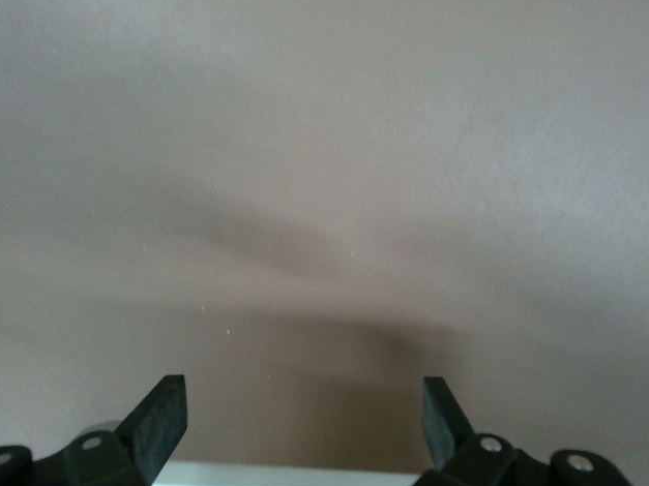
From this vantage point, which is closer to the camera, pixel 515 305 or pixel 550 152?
pixel 550 152

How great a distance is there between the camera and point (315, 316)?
293mm

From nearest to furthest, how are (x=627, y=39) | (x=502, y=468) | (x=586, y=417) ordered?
(x=502, y=468) < (x=627, y=39) < (x=586, y=417)

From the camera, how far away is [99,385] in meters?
0.32

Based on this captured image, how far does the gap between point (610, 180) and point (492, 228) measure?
8.0 cm

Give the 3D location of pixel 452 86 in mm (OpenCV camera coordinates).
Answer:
(79, -97, 246)

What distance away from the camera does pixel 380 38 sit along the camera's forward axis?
24.0 cm

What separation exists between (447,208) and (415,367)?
0.12 m

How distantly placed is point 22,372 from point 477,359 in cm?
35.3

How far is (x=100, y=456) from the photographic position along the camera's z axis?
0.10m

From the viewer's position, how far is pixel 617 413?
1.007ft

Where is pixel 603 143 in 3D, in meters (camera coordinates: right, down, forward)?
(0.178, -0.064, 0.252)

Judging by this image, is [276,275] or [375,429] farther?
[375,429]

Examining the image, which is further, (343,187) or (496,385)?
(496,385)

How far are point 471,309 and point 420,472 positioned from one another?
0.500 feet

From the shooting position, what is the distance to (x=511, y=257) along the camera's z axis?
0.28m

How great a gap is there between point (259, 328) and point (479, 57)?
0.763ft

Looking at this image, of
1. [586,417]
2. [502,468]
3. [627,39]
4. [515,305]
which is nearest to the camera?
[502,468]

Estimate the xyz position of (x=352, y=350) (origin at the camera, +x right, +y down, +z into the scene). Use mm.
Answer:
(21, 80, 299)

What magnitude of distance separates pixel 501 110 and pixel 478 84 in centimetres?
2.2

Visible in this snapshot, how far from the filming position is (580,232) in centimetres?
26.8

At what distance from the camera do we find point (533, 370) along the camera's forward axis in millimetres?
299

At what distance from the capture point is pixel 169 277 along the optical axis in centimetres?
28.7
